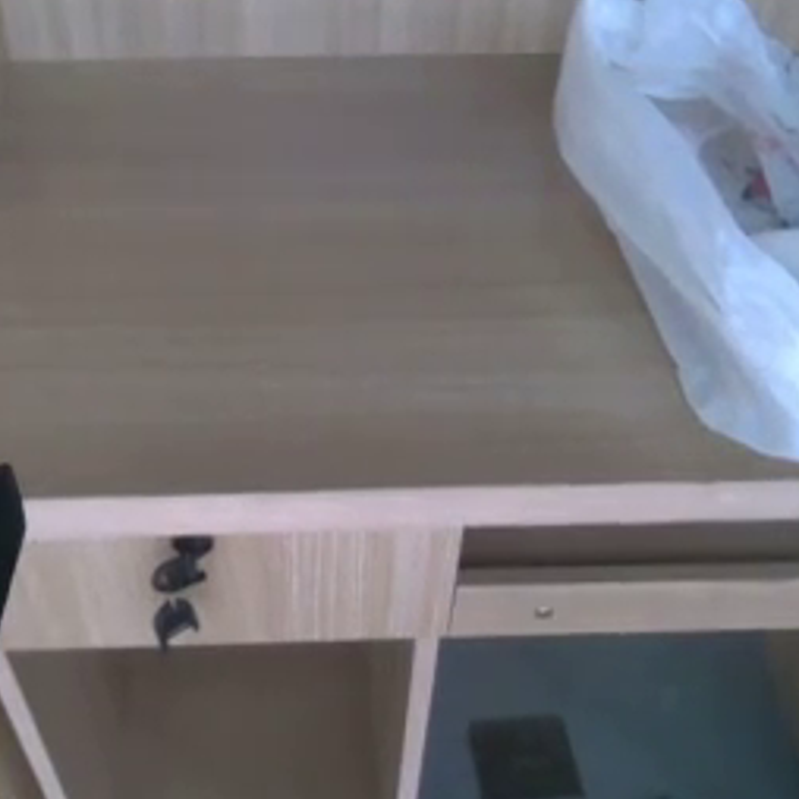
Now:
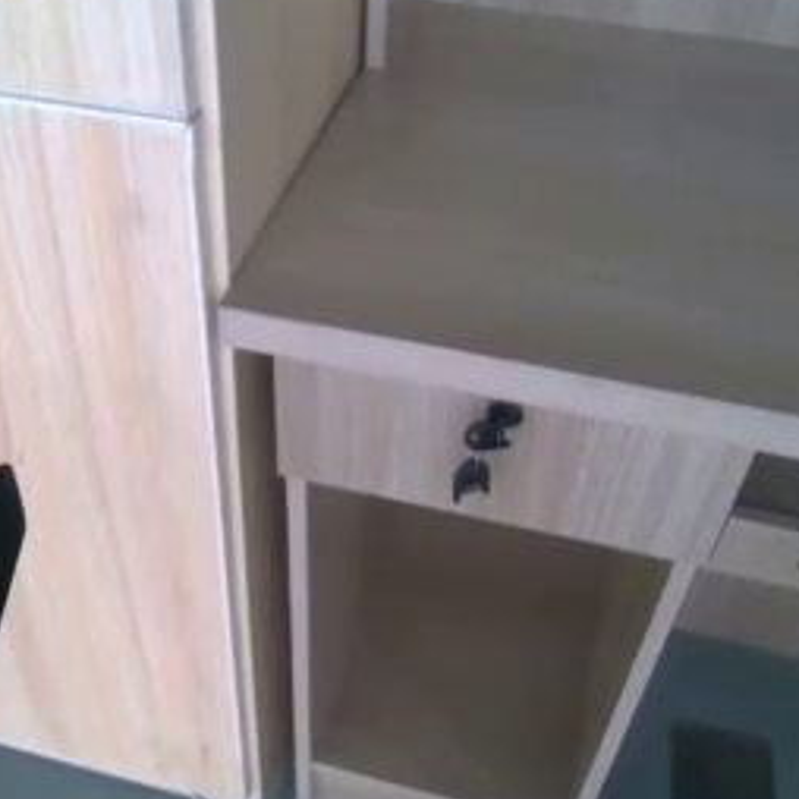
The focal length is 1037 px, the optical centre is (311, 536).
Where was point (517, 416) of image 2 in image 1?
[205, 545]
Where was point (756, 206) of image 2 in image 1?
[407, 243]
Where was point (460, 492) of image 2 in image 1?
[166, 633]
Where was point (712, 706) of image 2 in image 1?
[497, 699]
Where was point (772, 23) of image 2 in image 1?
[383, 33]
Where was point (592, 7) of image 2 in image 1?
[197, 43]
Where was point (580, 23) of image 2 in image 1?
[188, 61]
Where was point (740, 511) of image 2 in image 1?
[469, 577]
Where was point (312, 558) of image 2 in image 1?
[38, 712]
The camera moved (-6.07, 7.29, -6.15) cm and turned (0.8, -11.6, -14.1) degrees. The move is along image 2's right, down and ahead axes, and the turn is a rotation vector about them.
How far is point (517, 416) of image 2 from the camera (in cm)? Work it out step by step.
Same point in image 1: (205, 545)
Lens distortion: small
Without the rotation = (205, 545) rotated by (-0.8, 11.6, 14.1) degrees = (413, 559)
Disparity in y = 559 - 416 = 143 px
Pixels from centre = 559 - 536 = 23 px
Depth = (focal length × move down - pixels from centre × move ahead) / disparity = (1037 × 7.29 - 23 × (-6.15)) / 143 = (7559.73 - (-141.45)) / 143 = 7701.18 / 143 = 53.9 cm
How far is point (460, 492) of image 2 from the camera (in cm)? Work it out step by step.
Same point in image 1: (166, 633)
Lens distortion: small
Without the rotation = (166, 633) rotated by (-0.8, 11.6, 14.1) degrees = (354, 634)
Disparity in y = 634 - 492 = 142 px
Pixels from centre = 634 - 536 = 98 px
Depth = (focal length × move down - pixels from centre × move ahead) / disparity = (1037 × 7.29 - 98 × (-6.15)) / 142 = (7559.73 - (-602.7)) / 142 = 8162.43 / 142 = 57.5 cm
